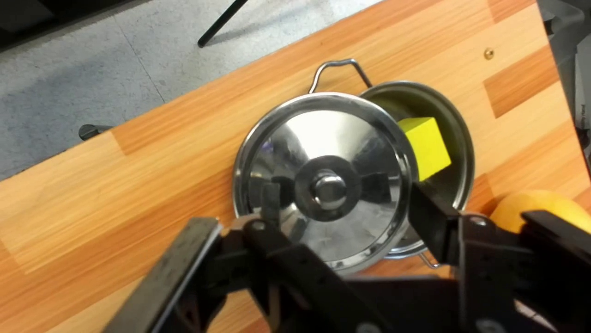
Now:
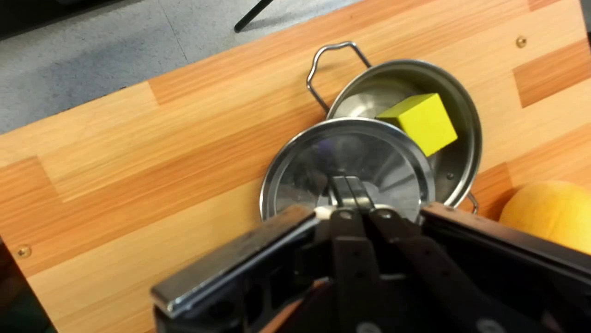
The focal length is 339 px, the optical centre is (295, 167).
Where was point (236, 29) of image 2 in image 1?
[200, 44]
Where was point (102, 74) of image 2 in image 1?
[60, 102]
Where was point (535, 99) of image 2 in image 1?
[507, 109]
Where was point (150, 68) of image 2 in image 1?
[113, 91]
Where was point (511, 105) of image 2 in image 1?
[485, 116]
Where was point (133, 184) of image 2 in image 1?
[105, 243]
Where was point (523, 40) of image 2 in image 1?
[491, 51]
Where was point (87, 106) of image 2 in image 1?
[45, 165]
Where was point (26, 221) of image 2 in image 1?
out of view
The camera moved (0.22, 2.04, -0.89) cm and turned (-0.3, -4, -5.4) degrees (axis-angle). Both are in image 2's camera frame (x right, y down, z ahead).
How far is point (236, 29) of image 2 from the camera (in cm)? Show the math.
Same point in image 1: (200, 44)
Lens distortion: small
With the camera's turn undone = (200, 44) rotated by (0.3, 4, 5.4) degrees = (237, 37)
Disparity in y = 37 - 29 = 8 px, too small to triangulate
Estimated depth ~ 74.8 cm
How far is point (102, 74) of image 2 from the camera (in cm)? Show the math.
Same point in image 1: (60, 102)
Lens distortion: small
With the camera's turn undone = (60, 102) rotated by (0.3, 4, 5.4) degrees = (100, 83)
Disparity in y = 83 - 74 = 9 px, too small to triangulate
Estimated depth ~ 70.7 cm
